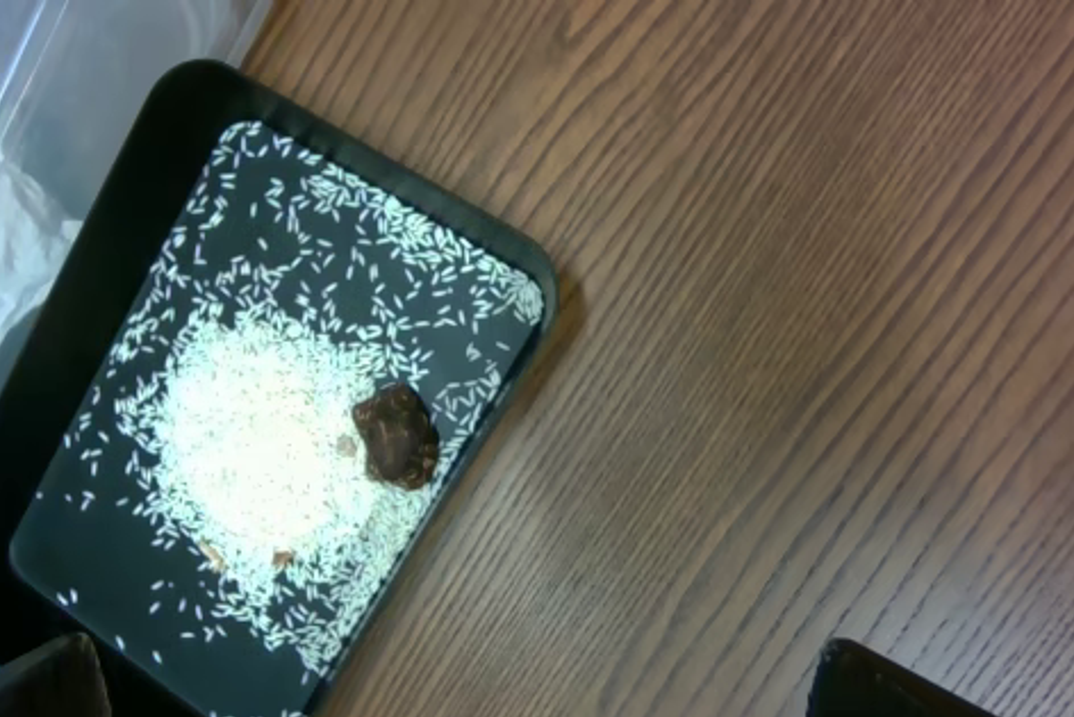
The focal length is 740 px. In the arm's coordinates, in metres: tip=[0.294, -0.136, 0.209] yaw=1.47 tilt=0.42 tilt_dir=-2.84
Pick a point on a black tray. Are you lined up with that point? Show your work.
Black tray: at (1, 604)
Going straight down, the gripper lands at: (546, 468)
Gap right in the picture ≈ -0.255 m
Gap up in the picture ≈ -0.070 m
Picture right, in the arm's axes = (cos(yaw), sin(yaw)) = (cos(1.47), sin(1.47)) = (0.101, 0.995)
Picture up, in the arm's axes = (-sin(yaw), cos(yaw)) = (-0.995, 0.101)
Move = gap right × picture right + gap up × picture up = -0.255 × (0.101, 0.995) + (-0.070) × (-0.995, 0.101) = (0.044, -0.261) m
New position = tip + move = (0.294, -0.136) + (0.044, -0.261) = (0.338, -0.397) m
Distance to move = √(0.044² + (-0.261)²) = 0.265 m
Lined up (within 0.02 m)? 0.265 ≥ 0.02, so no
